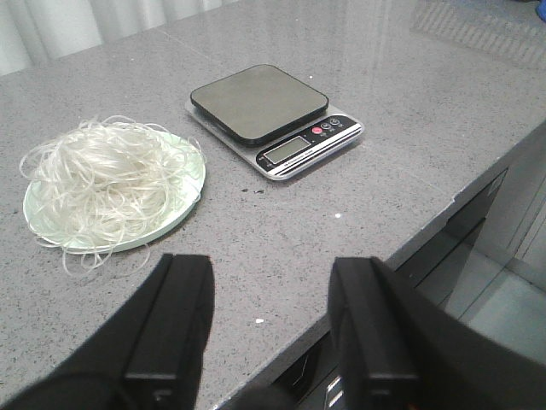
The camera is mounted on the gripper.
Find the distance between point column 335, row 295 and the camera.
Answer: about 10.9 cm
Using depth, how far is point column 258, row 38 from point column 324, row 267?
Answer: about 50.9 cm
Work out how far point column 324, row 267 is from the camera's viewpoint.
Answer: about 37.9 cm
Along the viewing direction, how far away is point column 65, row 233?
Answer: about 38.7 cm
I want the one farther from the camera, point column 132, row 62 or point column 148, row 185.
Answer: point column 132, row 62
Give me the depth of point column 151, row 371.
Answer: about 7.4 cm
